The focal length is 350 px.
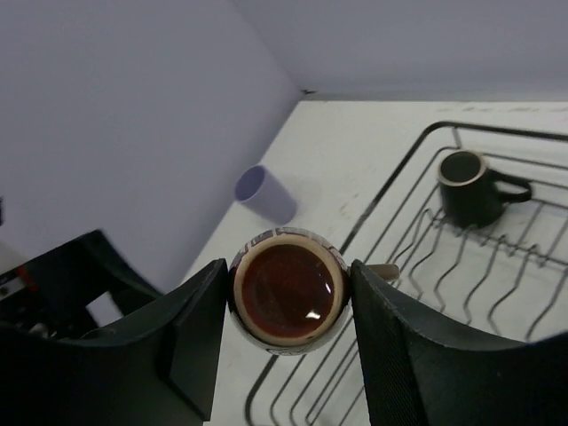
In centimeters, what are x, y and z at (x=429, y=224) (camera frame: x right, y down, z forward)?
(18.9, 0.9, 47.6)

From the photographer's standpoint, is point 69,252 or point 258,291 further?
point 69,252

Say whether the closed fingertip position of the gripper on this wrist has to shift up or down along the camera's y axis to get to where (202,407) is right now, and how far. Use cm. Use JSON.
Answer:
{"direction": "down", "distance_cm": 3.9}

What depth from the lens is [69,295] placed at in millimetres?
260

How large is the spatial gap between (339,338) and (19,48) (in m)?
0.653

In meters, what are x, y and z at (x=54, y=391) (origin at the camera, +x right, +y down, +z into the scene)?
(-0.031, 0.023, 0.046)

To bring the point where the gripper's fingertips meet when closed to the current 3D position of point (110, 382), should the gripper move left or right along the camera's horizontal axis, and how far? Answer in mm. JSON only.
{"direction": "left", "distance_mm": 27}

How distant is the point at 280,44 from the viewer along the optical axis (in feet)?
2.492

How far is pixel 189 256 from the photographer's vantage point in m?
0.807

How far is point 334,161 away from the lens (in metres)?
0.662

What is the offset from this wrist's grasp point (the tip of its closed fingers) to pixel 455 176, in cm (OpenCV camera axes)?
(17.7, -6.3, 22.2)

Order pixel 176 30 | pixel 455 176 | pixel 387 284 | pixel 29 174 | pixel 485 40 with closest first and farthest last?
pixel 387 284 → pixel 455 176 → pixel 485 40 → pixel 29 174 → pixel 176 30

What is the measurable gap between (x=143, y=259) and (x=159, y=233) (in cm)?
6.3

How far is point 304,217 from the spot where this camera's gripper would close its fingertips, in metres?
0.484

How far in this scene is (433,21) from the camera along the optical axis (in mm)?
503

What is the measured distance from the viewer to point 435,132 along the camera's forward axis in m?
0.551

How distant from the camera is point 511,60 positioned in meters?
0.488

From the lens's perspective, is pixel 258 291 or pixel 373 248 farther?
pixel 373 248

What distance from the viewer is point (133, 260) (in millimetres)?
728

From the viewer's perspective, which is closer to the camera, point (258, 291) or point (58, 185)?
point (258, 291)

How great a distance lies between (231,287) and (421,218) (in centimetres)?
41.5

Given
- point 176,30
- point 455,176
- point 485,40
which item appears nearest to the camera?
point 455,176

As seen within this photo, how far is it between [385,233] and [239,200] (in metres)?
0.253

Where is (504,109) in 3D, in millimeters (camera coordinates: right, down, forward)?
(306, -156, 495)

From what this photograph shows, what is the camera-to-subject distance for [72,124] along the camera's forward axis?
0.604 metres

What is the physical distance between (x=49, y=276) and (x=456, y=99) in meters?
0.595

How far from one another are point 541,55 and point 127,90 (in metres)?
0.664
